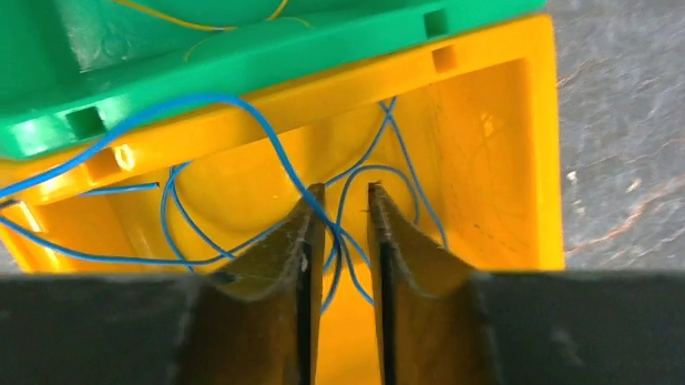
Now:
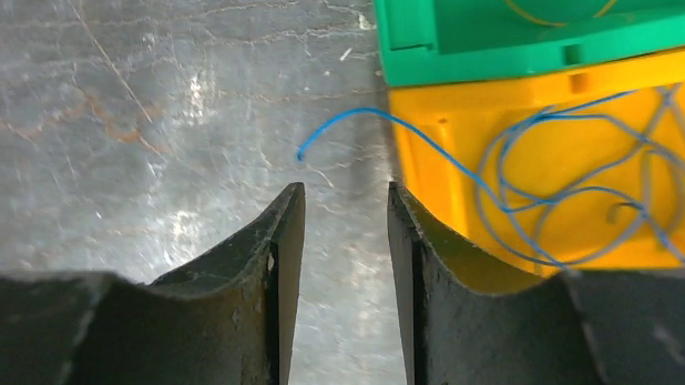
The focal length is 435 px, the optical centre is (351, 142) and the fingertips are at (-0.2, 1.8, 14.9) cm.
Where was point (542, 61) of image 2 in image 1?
[42, 137]
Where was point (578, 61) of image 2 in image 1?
[104, 129]
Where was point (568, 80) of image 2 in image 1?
[87, 161]
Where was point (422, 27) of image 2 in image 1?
out of view
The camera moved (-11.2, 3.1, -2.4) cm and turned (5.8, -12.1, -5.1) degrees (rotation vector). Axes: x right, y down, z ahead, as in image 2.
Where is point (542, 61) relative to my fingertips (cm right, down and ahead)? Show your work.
Same point in image 1: (42, 137)
Lens distortion: small
Without the rotation = (42, 137) rotated by (-5.8, 12.1, 5.1) degrees = (163, 159)
Parallax in x = 163 - 542 = -379 px
Pixels from centre = 163 - 351 = -188 px
Depth = (focal length * move right - pixels from centre * move ahead) / parallax = (435 * (-11.2) - (-188) * (-2.4)) / (-379) = (-4872 - 451.2) / (-379) = -5323.2 / (-379) = 14.0 cm
Right of the camera = (x - centre x) * depth / focal length = (542 - 351) * 14.0 / 435 = 6.1 cm
Down from the camera = (y - centre y) * depth / focal length = (61 - 142) * 14.0 / 435 = -2.6 cm
Offset = (right, down, depth) - fingertips = (6.1, -2.6, 14.0) - (-0.2, 1.8, 14.9) = (6.3, -4.4, -0.9) cm
Between the fingers? no
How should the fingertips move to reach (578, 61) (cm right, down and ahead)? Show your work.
Same point in image 1: (104, 129)
Lens distortion: small
Without the rotation = (104, 129) rotated by (-5.8, 12.1, 5.1) degrees = (214, 156)
Parallax in x = 214 - 578 = -364 px
Pixels from centre = 214 - 351 = -137 px
Depth = (focal length * move right - pixels from centre * move ahead) / parallax = (435 * (-11.2) - (-137) * (-2.4)) / (-364) = (-4872 - 328.8) / (-364) = -5200.8 / (-364) = 14.3 cm
Right of the camera = (x - centre x) * depth / focal length = (578 - 351) * 14.3 / 435 = 7.5 cm
Down from the camera = (y - centre y) * depth / focal length = (61 - 142) * 14.3 / 435 = -2.7 cm
Offset = (right, down, depth) - fingertips = (7.5, -2.7, 14.3) - (-0.2, 1.8, 14.9) = (7.7, -4.5, -0.6) cm
Between the fingers? no
